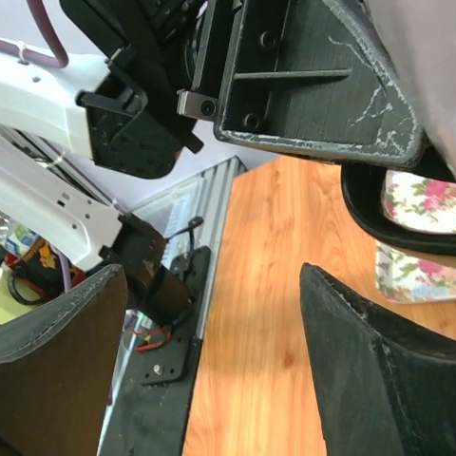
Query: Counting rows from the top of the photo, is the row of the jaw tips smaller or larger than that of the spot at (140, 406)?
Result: smaller
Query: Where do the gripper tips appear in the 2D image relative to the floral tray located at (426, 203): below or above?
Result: below
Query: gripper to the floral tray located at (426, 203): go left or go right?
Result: right
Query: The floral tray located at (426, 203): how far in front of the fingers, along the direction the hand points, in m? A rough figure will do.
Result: 0.20 meters
